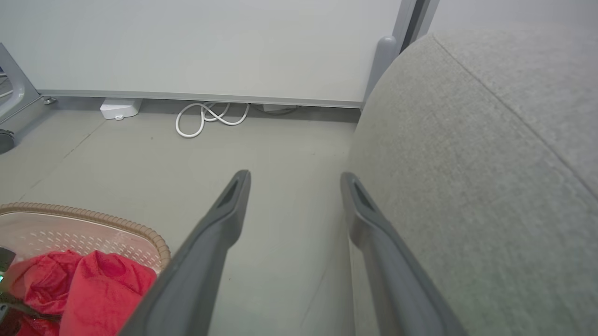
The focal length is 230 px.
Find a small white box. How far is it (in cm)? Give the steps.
Location: (120, 108)
Edge pixels: (100, 108), (138, 109)
Size in the image = sqrt((138 - 100)^2 + (109 - 108)^2) = 38 px
Actual size ≈ 10.3 cm
Distance from the camera = focal length * actual size / size in the image = 230 * 10.3 / 38 = 62.3 cm
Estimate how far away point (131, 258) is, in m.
0.282
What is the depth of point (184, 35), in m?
0.495
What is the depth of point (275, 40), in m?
0.496
